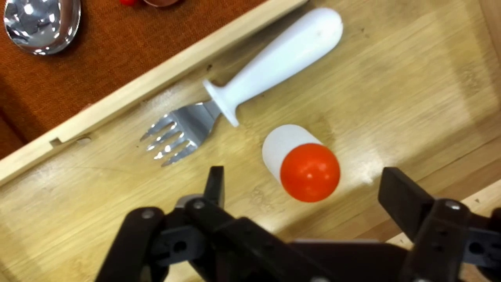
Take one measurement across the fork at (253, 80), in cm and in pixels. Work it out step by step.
Actual span ≈ 13.7 cm
Edge pixels: (148, 150), (342, 23)
Span in pixels = sqrt((342 - 148)^2 + (150 - 23)^2) = 232 px
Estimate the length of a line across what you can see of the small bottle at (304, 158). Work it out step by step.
Actual span ≈ 2.8 cm
Edge pixels: (280, 183), (321, 142)
Span in pixels = sqrt((321 - 280)^2 + (183 - 142)^2) = 58 px
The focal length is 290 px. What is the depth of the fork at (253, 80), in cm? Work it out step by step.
Depth = focal length * actual span / span in pixels = 290 * 13.7 / 232 = 17.1 cm
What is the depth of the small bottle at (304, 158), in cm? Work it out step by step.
Depth = focal length * actual span / span in pixels = 290 * 2.8 / 58 = 14.0 cm
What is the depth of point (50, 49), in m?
0.259
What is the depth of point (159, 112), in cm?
18.1
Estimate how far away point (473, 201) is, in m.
0.167
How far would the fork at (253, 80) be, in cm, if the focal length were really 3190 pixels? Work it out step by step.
Depth = focal length * actual span / span in pixels = 3190 * 13.7 / 232 = 188.4 cm
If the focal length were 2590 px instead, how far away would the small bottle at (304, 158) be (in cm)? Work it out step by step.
Depth = focal length * actual span / span in pixels = 2590 * 2.8 / 58 = 125.0 cm
